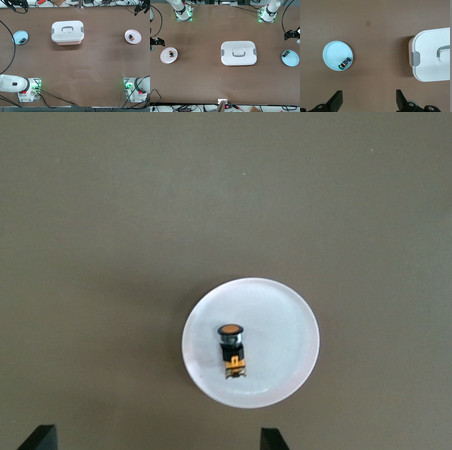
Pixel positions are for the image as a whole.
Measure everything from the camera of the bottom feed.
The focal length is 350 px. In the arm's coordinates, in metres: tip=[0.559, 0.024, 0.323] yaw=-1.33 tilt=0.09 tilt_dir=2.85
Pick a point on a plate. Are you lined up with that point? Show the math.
Plate: at (282, 324)
Going straight down, the gripper lands at: (185, 308)
Offset right in the picture ≈ 0.135 m
Offset up in the picture ≈ -0.022 m
Picture right, in the arm's axes = (cos(yaw), sin(yaw)) = (cos(-1.33), sin(-1.33)) = (0.238, -0.971)
Picture up, in the arm's axes = (-sin(yaw), cos(yaw)) = (0.971, 0.238)
Move = offset right * picture right + offset up * picture up = 0.135 * (0.238, -0.971) + (-0.022) * (0.971, 0.238) = (0.011, -0.136) m
New position = tip + move = (0.559, 0.024) + (0.011, -0.136) = (0.570, -0.112) m
Distance to move = sqrt(0.011^2 + (-0.136)^2) = 0.136 m
Lined up (within 0.02 m)? 0.136 >= 0.02, so no
